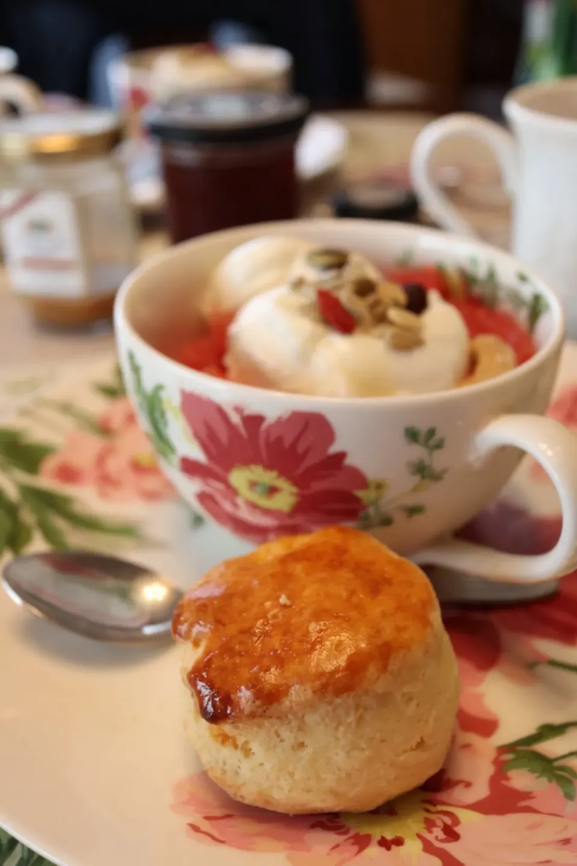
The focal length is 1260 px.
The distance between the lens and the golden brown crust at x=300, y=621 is 302 mm.
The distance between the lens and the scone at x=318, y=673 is 292 mm.
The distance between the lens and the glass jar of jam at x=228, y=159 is 528 mm.
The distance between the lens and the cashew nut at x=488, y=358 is 373 mm.
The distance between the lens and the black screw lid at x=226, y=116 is 535 mm.
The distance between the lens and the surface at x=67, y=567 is 365 mm.
